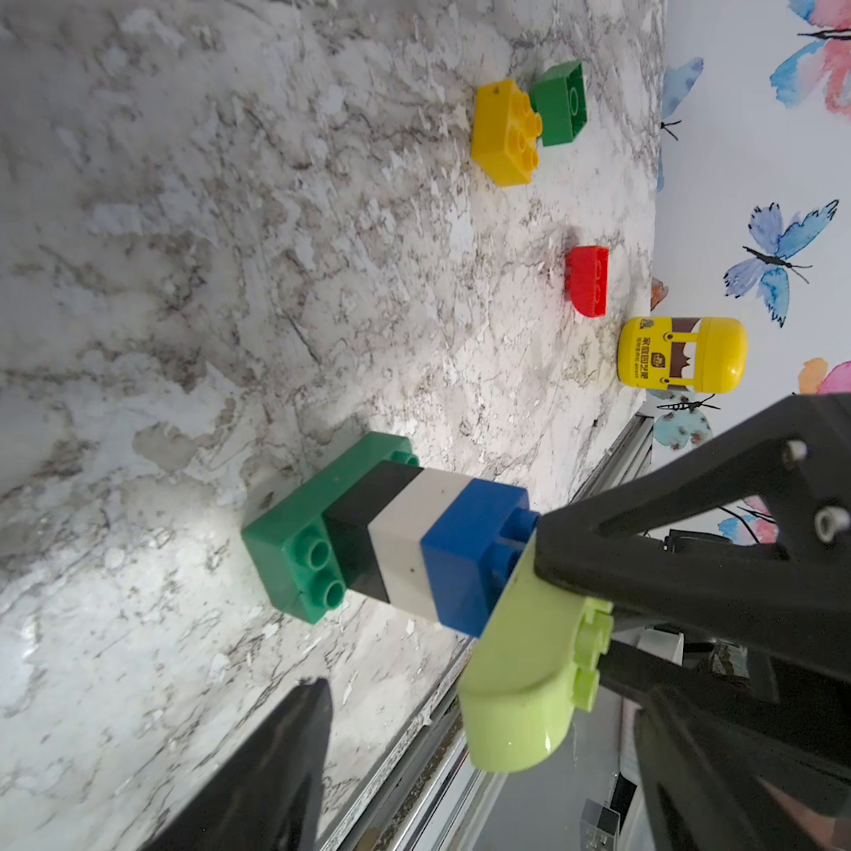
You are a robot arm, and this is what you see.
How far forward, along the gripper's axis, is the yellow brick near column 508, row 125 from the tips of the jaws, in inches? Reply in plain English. The forward distance from the fingertips along the gripper's axis to the yellow brick near column 508, row 125 is 7.7 in.
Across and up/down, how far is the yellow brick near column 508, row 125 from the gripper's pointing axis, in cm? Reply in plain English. To center the yellow brick near column 508, row 125 on the tool axis, the gripper moves 1.4 cm to the right and 10.7 cm up.
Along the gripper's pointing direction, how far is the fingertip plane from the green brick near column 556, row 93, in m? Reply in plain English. Along the tool axis, the green brick near column 556, row 93 sits beyond the tool tip by 0.255 m.
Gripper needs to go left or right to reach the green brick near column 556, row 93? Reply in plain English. Compared with the jaws, the green brick near column 556, row 93 is off to the right.
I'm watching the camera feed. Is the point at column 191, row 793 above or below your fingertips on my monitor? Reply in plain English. The point at column 191, row 793 appears below the fingertips in the photo.
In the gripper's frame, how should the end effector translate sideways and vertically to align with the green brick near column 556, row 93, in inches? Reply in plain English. In the tool frame, pointing the fingers straight at the green brick near column 556, row 93 calls for a shift of 1.7 in to the right and 5.0 in up.
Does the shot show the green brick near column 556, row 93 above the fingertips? Yes.
